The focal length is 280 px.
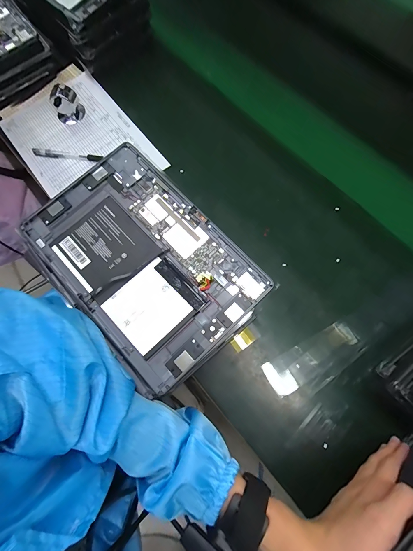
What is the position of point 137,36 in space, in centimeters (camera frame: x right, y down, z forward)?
(-14.0, -48.2, 56.5)

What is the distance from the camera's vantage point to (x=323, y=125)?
65.6cm

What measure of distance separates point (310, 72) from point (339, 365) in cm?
61.8

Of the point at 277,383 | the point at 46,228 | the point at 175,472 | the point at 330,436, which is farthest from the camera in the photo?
the point at 277,383

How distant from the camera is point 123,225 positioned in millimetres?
330

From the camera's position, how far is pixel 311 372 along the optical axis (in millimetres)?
405

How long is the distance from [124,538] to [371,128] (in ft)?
2.85

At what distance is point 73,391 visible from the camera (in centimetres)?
23.7

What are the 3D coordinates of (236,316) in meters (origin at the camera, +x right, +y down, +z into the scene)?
(0.032, 0.043, 0.296)

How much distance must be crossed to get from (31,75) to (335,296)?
0.70 metres

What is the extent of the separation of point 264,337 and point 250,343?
2.4 centimetres

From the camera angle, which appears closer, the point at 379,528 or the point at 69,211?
the point at 379,528

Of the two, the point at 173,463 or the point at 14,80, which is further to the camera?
the point at 14,80

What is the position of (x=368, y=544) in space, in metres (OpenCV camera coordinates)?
(0.127, 0.210, 0.219)

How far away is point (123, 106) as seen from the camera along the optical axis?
1.850 feet

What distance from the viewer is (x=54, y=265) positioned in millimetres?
319

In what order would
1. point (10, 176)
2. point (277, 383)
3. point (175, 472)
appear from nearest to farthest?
point (175, 472) → point (277, 383) → point (10, 176)

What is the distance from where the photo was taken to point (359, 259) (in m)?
0.45

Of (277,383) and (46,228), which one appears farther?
(277,383)

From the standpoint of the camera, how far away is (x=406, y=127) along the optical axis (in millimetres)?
656

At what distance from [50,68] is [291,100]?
51.2 centimetres

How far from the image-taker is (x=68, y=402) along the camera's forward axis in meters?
0.23

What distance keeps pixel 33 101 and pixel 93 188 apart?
0.39 metres
